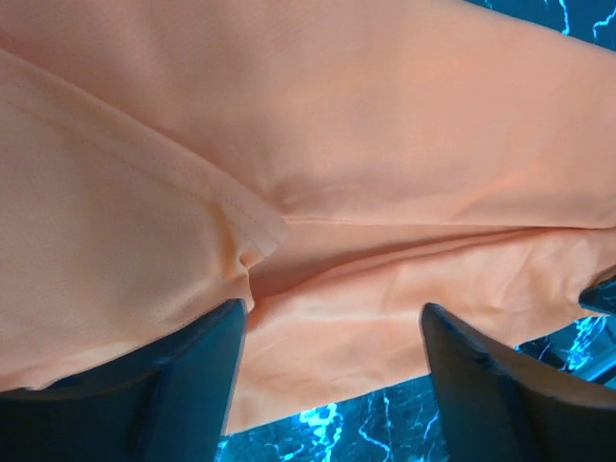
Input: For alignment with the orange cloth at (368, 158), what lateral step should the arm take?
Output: right: 0.6 inches
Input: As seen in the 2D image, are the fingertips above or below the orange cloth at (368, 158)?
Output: below
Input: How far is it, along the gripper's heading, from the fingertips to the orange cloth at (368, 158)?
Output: 2.9 inches
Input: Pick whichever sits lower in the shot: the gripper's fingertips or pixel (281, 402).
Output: pixel (281, 402)
